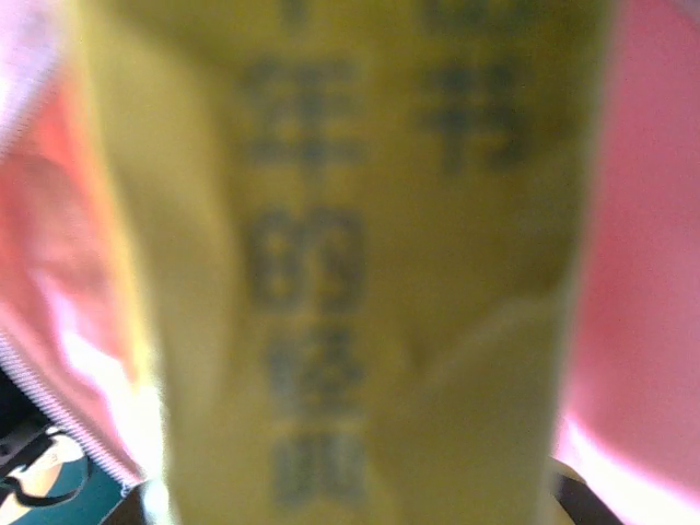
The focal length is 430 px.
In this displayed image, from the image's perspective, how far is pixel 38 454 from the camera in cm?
20.8

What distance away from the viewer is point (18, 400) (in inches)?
7.89

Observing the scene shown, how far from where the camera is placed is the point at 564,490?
59 millimetres
